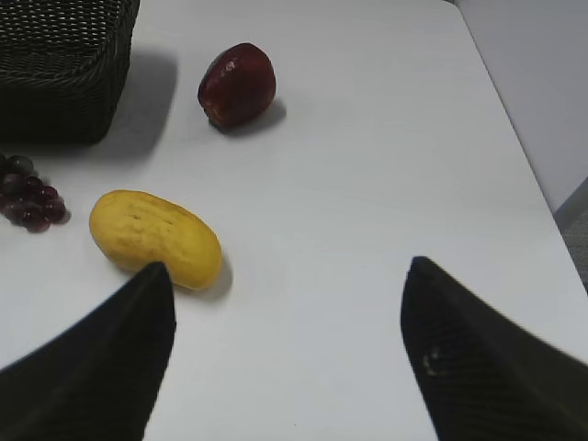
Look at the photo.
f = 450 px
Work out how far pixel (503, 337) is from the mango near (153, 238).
around 29.7 centimetres

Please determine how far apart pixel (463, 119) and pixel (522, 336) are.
around 47.3 centimetres

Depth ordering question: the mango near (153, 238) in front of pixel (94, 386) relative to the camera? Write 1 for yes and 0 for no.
0

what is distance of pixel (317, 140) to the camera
around 48.5 centimetres

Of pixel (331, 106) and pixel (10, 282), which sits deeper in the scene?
pixel (331, 106)

